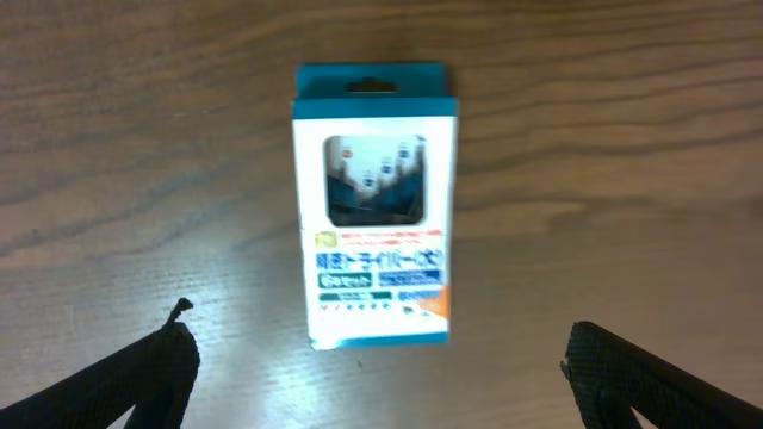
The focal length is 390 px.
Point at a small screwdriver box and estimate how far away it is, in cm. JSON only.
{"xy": [374, 109], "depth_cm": 18.0}
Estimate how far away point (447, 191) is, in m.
0.191
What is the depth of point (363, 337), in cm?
20.9
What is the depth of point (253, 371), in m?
0.234
